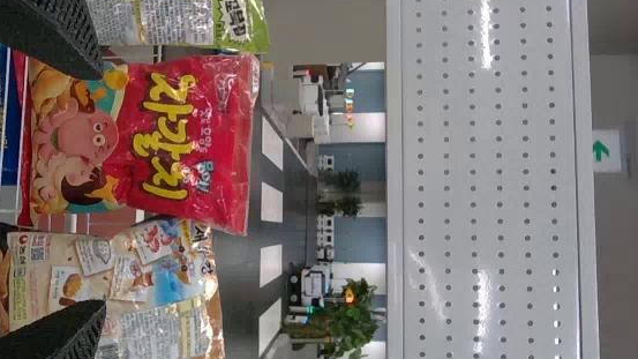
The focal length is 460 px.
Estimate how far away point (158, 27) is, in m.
0.459
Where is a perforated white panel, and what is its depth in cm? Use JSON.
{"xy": [492, 192], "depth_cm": 43.8}
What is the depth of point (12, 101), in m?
0.454
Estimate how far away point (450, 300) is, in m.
0.435
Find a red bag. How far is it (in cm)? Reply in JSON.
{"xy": [140, 137], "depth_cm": 41.4}
